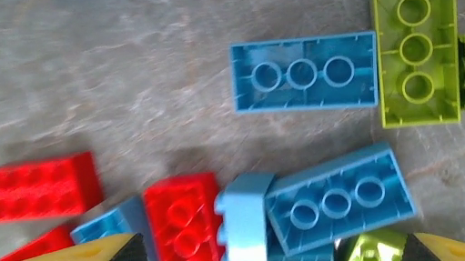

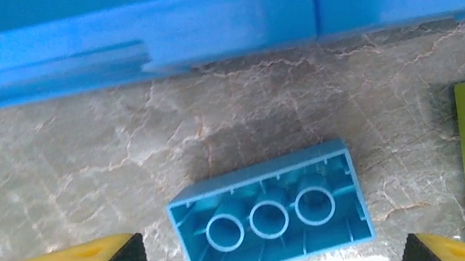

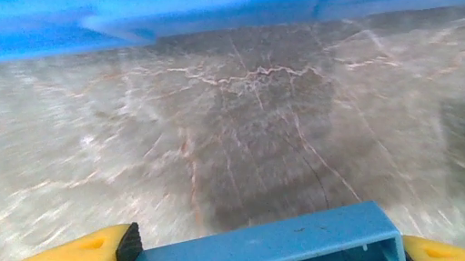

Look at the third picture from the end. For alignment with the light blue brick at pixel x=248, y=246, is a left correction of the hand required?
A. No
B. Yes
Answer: B.
